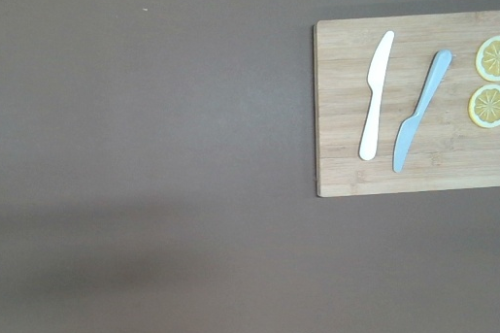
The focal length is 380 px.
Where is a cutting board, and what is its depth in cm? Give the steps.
Location: (413, 108)
Endpoints: (410, 16), (419, 190)
Span in pixels = sqrt((419 - 410)^2 + (190 - 16)^2) = 174 px
Actual span ≈ 23.6 cm
Depth = focal length * actual span / span in pixels = 380 * 23.6 / 174 = 51.5 cm
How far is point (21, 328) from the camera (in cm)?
56.2
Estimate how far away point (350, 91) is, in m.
0.509
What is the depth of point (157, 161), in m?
0.531
